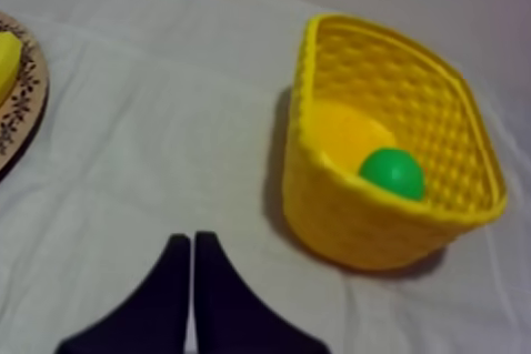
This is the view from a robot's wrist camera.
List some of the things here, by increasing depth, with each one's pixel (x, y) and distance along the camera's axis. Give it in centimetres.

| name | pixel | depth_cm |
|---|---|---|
| green ball | [396, 171] | 30.9 |
| yellow basket | [359, 84] | 41.7 |

